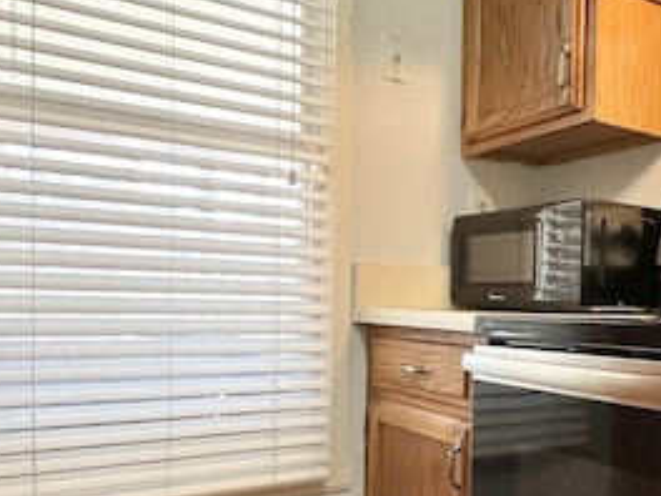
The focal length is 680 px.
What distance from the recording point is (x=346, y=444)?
177 cm

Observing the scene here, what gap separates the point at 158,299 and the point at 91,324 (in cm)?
15

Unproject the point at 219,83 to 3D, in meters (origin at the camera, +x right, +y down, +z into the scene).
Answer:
(-0.25, -0.37, 1.65)

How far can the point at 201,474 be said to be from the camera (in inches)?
60.9

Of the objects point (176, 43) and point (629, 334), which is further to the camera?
point (176, 43)

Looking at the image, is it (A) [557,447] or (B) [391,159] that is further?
(B) [391,159]

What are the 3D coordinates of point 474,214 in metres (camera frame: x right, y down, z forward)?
(0.43, -0.09, 2.01)

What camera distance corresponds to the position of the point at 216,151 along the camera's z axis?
165cm

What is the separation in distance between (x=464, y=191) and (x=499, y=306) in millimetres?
413

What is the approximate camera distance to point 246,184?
1665 mm

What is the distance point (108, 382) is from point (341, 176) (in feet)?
2.53

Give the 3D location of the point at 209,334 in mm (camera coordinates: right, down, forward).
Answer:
(-278, 209, 1591)

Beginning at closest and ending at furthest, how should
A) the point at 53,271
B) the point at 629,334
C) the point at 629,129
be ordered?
the point at 629,334
the point at 53,271
the point at 629,129

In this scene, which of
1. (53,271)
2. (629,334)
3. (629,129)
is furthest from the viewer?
(629,129)

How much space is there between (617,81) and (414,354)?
0.81 meters

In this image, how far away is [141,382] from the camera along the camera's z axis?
1504 mm

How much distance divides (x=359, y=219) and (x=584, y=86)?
640mm

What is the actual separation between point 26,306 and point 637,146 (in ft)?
5.09

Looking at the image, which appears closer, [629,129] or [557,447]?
[557,447]

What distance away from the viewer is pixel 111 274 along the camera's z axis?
4.89ft

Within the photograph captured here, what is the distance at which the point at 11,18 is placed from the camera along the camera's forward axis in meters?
1.45

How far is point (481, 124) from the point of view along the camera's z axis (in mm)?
1953

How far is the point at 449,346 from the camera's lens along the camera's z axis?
4.93 feet
